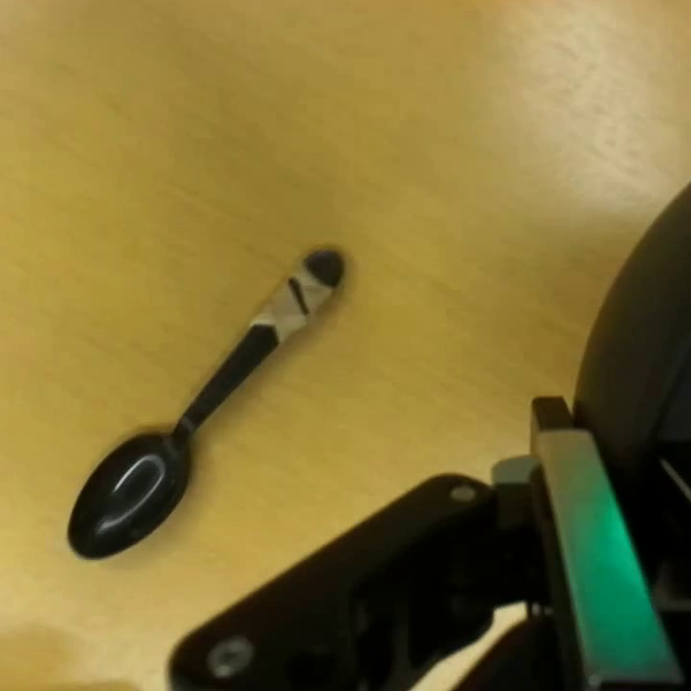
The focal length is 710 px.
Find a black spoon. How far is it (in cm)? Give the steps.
Pixel: (131, 494)
Opposite edges: (73, 549), (340, 283)
Size in pixels = √((340 − 73)² + (549 − 283)²) = 377 px
Physical size ≈ 15.3 cm
Distance from the camera = focal length × physical size / size in pixels = 710 × 15.3 / 377 = 28.8 cm
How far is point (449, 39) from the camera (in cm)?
28.8
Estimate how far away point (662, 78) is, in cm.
29.2
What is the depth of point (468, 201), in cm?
29.6
